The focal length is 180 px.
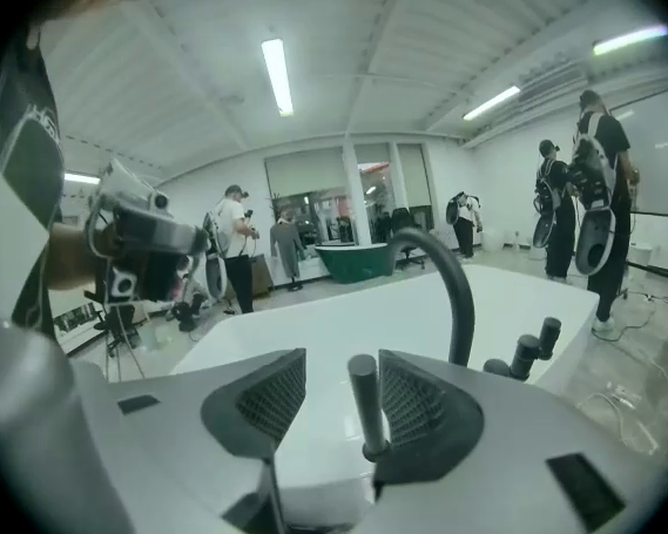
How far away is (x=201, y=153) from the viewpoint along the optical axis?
231.9 centimetres

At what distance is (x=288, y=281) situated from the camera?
3277 mm

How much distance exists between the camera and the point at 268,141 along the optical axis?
256.5 cm

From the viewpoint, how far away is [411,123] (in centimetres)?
268.4

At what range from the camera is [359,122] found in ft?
8.543

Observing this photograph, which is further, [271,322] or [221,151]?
[221,151]

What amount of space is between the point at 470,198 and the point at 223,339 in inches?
152.53

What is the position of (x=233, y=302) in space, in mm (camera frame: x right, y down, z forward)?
(-1801, 630, 2918)

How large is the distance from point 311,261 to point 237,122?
8.398ft

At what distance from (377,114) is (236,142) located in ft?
7.718

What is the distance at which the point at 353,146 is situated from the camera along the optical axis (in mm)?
2978

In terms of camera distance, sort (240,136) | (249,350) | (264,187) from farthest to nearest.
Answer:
(264,187) → (240,136) → (249,350)

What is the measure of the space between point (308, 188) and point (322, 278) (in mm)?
1722

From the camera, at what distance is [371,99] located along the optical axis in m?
1.981

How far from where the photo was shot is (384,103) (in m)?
2.097

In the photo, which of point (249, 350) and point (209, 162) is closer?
point (249, 350)

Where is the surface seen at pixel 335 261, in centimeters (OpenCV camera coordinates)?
(1.8, -9.7, 294.1)

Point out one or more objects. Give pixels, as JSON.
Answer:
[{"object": "rod", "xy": [366, 407]}]
